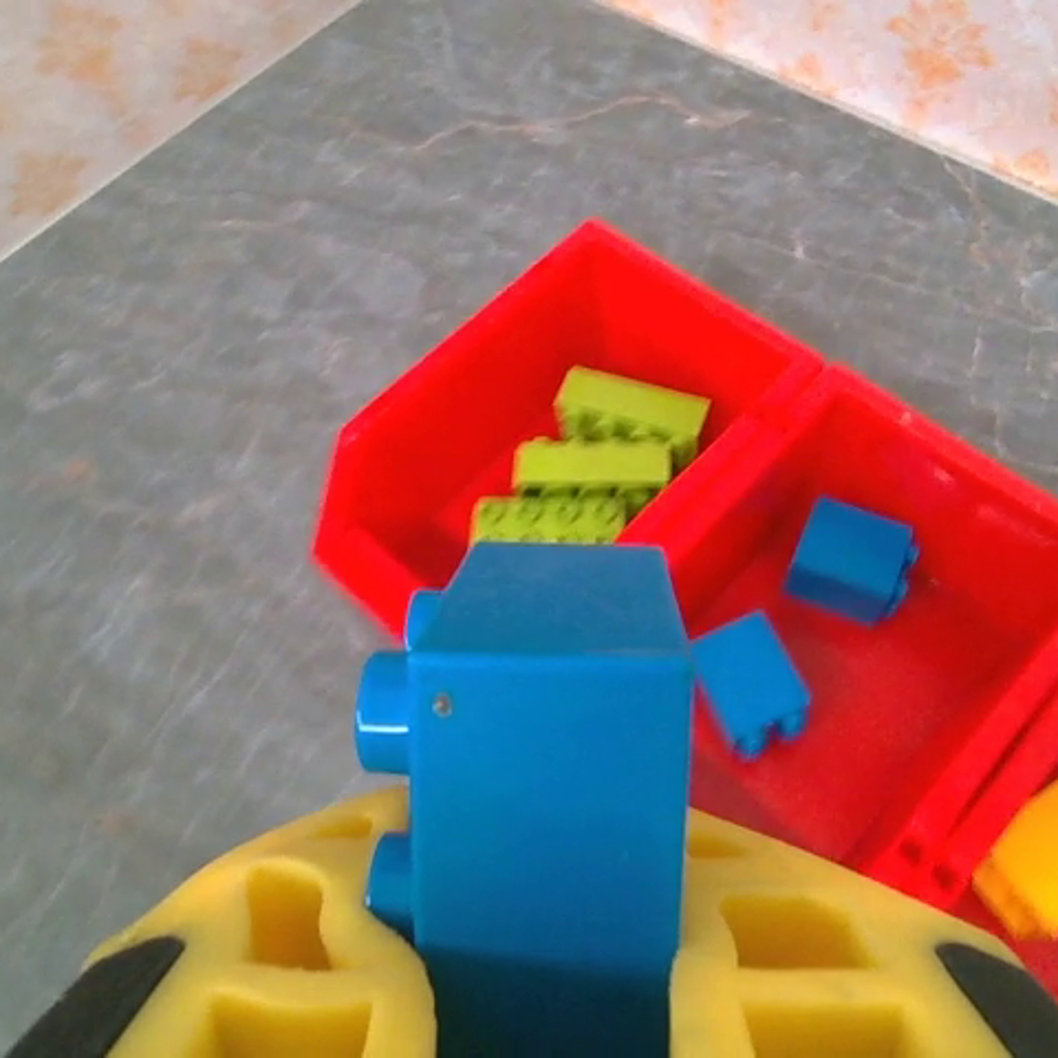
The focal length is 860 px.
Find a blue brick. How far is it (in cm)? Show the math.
Location: (549, 750)
Opposite edges: (411, 801), (688, 801)
Span in the image = 688 - 411 = 277 px
Actual span: about 2.0 cm
Depth = focal length * actual span / span in the image = 860 * 2.0 / 277 = 6.2 cm
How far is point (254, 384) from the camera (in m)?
0.446
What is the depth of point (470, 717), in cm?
6.0
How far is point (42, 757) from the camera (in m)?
0.366
